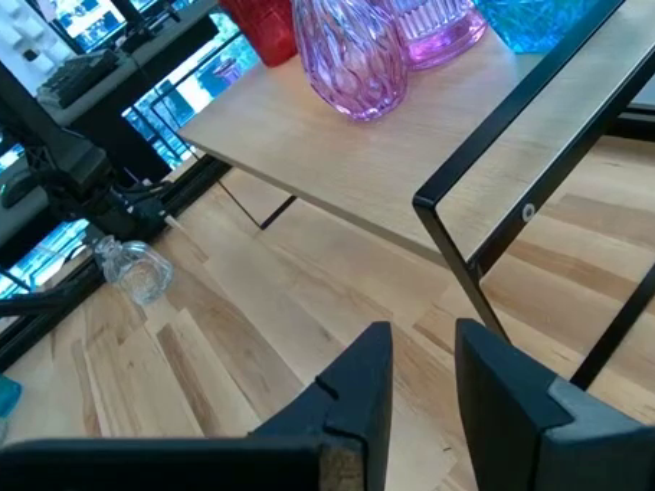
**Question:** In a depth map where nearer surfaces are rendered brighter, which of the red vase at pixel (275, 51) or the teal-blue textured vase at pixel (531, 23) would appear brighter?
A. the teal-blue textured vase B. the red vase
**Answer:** A.

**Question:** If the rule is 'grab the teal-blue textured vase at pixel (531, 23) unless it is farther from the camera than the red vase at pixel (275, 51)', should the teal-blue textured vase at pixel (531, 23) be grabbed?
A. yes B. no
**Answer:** A.

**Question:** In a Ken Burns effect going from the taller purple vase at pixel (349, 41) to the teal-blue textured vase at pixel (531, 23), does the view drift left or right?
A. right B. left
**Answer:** A.

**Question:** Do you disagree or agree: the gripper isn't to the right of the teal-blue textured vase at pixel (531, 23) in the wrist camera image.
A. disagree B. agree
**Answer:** B.

